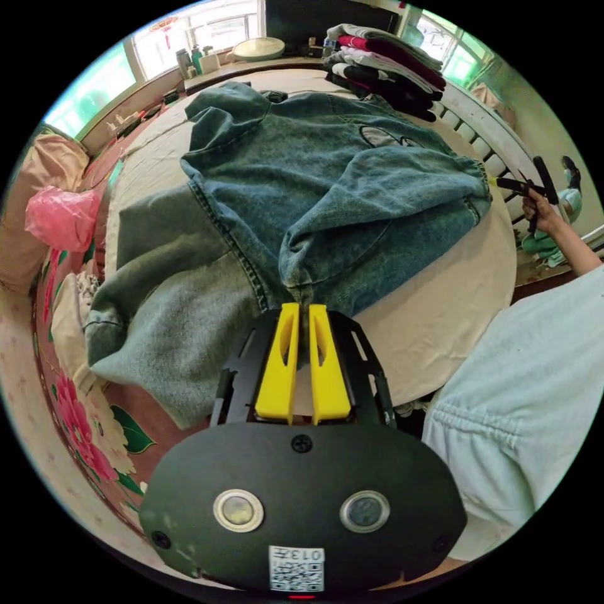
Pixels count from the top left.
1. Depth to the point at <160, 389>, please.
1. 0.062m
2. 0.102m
2
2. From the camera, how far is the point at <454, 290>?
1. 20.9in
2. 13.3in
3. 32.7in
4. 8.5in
4
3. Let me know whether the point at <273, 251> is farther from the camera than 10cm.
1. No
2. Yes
2
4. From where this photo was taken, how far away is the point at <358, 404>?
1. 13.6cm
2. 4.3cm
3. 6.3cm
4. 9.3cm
3
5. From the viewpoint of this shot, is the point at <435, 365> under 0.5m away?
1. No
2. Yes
2
